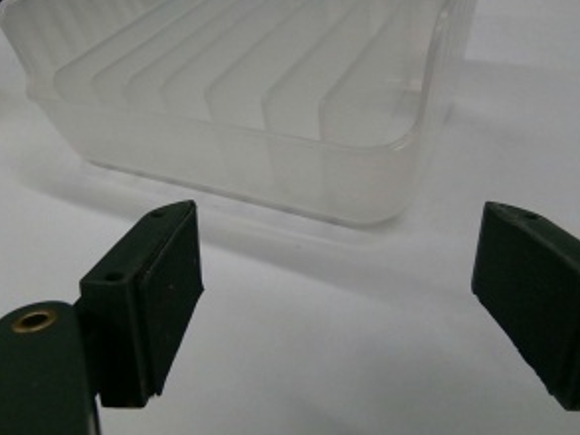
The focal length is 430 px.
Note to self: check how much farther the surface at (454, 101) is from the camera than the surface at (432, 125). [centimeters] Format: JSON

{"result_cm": 7.4}

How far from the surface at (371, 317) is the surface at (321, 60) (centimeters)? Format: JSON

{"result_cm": 12.1}

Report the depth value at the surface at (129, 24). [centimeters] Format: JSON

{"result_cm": 26.0}

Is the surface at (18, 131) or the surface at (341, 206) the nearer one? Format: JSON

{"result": "surface at (341, 206)"}

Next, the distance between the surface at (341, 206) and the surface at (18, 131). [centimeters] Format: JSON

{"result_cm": 26.5}

